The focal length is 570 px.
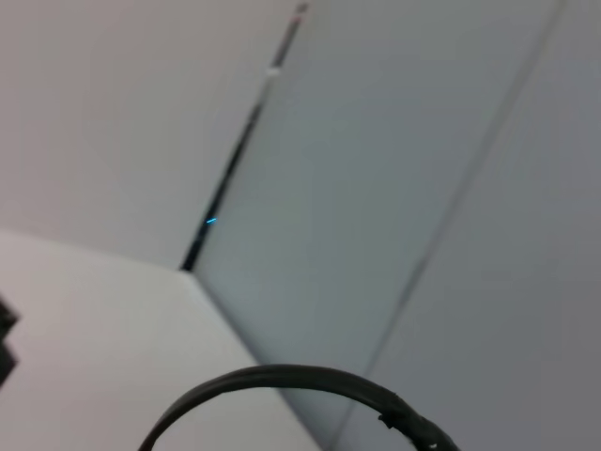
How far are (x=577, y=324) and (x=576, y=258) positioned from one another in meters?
0.054

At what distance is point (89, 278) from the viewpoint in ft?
2.670

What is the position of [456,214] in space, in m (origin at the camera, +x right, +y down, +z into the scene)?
(0.153, -0.012, 0.582)

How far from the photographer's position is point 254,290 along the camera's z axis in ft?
2.826

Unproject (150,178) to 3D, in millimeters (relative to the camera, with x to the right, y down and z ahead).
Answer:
(-244, -75, 894)

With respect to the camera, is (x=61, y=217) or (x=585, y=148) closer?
(x=585, y=148)

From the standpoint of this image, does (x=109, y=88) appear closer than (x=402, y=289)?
No

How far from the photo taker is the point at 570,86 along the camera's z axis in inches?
20.03

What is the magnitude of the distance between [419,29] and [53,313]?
54.5 centimetres

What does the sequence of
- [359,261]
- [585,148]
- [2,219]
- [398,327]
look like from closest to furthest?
[585,148] < [398,327] < [359,261] < [2,219]

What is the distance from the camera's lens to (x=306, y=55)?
0.868 meters

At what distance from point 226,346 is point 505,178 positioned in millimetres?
448

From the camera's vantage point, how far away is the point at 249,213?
0.916m

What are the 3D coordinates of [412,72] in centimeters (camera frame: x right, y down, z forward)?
(12.5, -18.2, 67.6)

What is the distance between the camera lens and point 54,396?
0.524 m

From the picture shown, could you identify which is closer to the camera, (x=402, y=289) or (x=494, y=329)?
(x=494, y=329)

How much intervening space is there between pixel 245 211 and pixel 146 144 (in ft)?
0.608

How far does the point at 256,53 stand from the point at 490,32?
42.3cm

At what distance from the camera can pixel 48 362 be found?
572 millimetres

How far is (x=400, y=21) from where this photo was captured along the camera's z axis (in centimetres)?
71.2

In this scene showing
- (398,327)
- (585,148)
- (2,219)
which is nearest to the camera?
(585,148)

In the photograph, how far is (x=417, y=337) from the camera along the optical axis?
1.952 feet

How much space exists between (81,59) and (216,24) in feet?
0.669
